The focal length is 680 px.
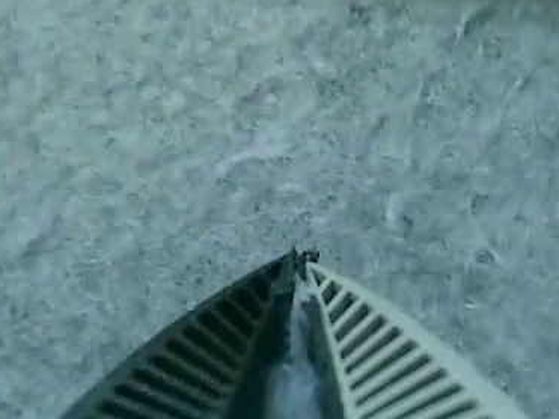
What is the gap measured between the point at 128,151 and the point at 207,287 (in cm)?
4.5

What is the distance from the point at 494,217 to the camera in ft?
0.511

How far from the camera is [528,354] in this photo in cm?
14.8

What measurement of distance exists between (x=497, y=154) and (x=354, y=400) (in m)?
0.085

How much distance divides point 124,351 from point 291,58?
8.7cm

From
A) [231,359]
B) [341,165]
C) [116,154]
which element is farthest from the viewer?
[116,154]

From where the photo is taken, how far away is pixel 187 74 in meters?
0.189

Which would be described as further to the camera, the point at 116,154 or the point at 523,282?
the point at 116,154

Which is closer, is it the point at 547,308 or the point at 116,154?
the point at 547,308

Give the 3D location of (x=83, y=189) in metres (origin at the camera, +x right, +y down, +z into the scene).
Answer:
(-0.054, -0.006, 0.192)

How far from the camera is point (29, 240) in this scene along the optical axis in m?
0.194

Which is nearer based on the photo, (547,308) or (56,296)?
(547,308)

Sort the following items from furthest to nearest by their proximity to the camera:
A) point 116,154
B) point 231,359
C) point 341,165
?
point 116,154, point 341,165, point 231,359

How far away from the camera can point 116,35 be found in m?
0.199

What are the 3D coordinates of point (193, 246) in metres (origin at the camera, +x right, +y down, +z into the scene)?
(-0.022, 0.009, 0.178)

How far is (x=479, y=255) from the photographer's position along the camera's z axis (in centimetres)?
15.5

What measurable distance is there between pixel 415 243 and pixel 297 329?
4.7 centimetres

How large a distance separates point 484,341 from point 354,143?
0.184 feet

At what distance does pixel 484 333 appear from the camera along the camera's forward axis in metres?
0.152

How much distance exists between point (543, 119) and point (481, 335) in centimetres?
5.2

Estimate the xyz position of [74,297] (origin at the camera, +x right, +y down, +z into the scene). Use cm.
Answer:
(-5.4, 2.3, 18.6)

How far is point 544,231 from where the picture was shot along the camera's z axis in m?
0.152

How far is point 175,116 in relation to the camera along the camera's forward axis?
0.615 feet
